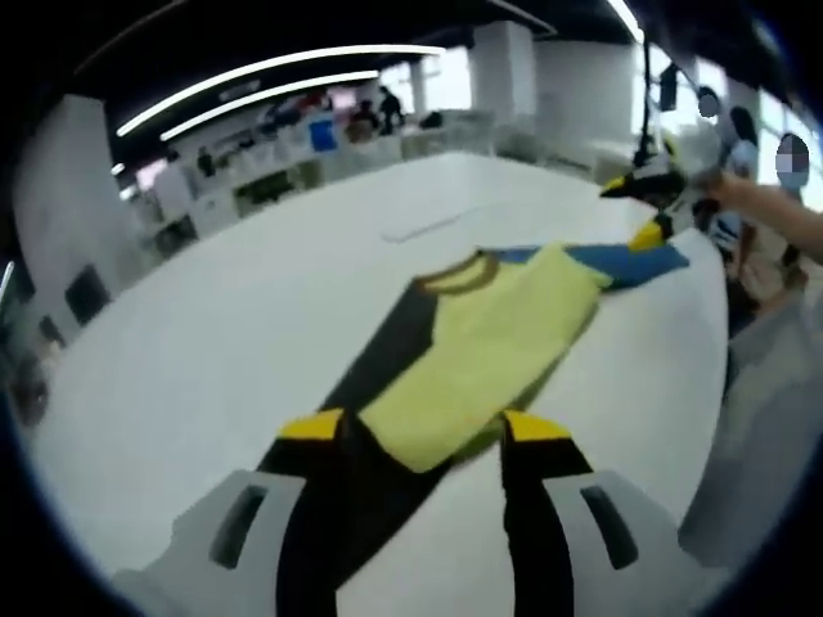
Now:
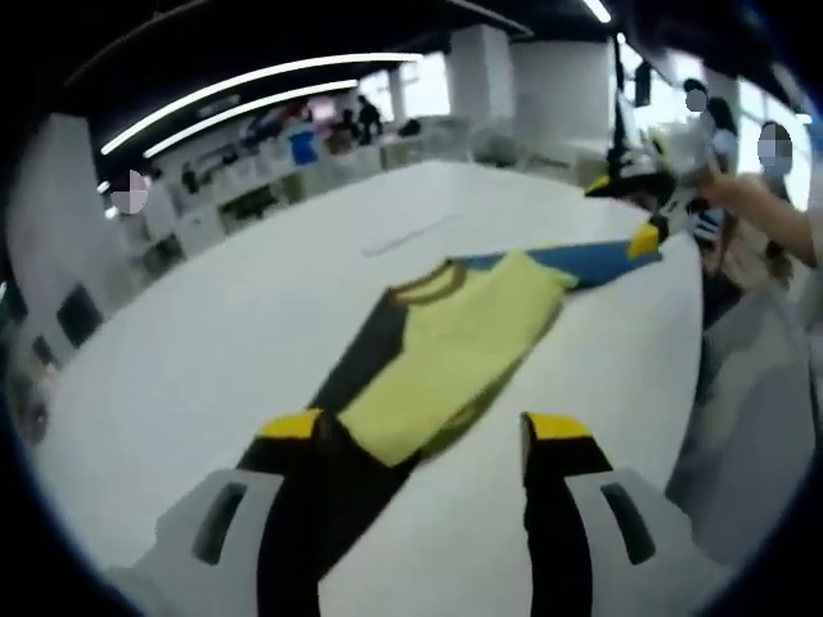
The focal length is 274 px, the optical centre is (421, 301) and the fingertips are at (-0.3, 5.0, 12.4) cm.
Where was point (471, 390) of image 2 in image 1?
[509, 391]
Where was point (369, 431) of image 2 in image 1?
[396, 432]
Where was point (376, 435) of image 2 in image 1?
[403, 437]
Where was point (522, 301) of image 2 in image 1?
[559, 298]
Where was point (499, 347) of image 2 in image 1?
[536, 345]
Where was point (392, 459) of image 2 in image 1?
[422, 465]
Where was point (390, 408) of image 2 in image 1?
[418, 407]
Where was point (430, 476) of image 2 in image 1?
[461, 483]
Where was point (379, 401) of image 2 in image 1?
[407, 400]
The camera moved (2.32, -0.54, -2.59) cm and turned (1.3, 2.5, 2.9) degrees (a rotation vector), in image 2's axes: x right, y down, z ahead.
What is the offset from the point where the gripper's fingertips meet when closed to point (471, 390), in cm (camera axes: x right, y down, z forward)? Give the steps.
Same point in image 1: (509, 391)
Lens distortion: too large to triangulate
Depth: about 24.5 cm
Right of the camera: about 4.7 cm
Down from the camera: about 8.3 cm
From the fingertips = (right, down, depth) - fingertips = (4.7, 8.3, 24.5) - (-0.3, 5.0, 12.4) = (5.0, 3.3, 12.1) cm
If I closed now, would that point be between the fingertips? no
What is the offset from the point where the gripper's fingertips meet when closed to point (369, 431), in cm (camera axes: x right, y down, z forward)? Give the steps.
Same point in image 1: (396, 432)
Lens distortion: too large to triangulate
Depth: about 21.6 cm
Right of the camera: about -4.5 cm
Down from the camera: about 11.2 cm
From the fingertips = (right, down, depth) - fingertips = (-4.5, 11.2, 21.6) - (-0.3, 5.0, 12.4) = (-4.2, 6.2, 9.2) cm
If I closed now, would that point be between the fingertips? no
